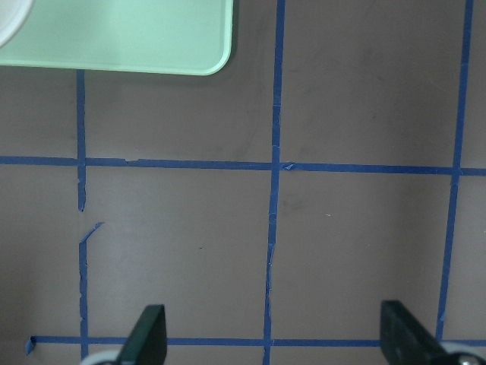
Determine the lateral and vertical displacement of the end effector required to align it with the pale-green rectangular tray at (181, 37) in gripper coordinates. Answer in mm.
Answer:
91 mm to the left, then 205 mm up
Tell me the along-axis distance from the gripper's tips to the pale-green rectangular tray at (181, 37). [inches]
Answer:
11.3 in
